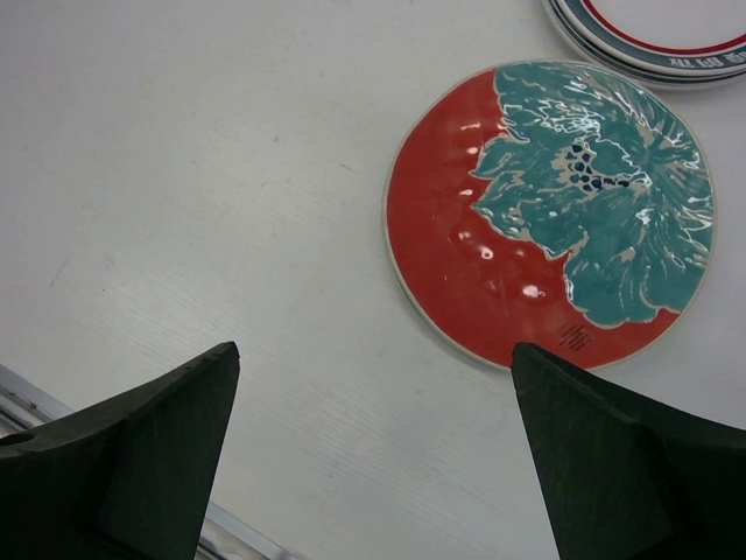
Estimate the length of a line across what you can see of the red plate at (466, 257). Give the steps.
Real size ≈ 21.1 cm
Edges: (387, 215), (715, 215)
Size in pixels = 715 - 387 = 328 px
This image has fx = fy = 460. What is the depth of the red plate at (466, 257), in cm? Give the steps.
Depth = focal length × real size / size in pixels = 460 × 21.1 / 328 = 29.6 cm
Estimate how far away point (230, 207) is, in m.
0.36
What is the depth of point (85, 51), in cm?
39.4
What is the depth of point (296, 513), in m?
0.33
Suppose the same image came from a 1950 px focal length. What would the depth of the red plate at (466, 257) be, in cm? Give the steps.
Depth = focal length × real size / size in pixels = 1950 × 21.1 / 328 = 125.4 cm
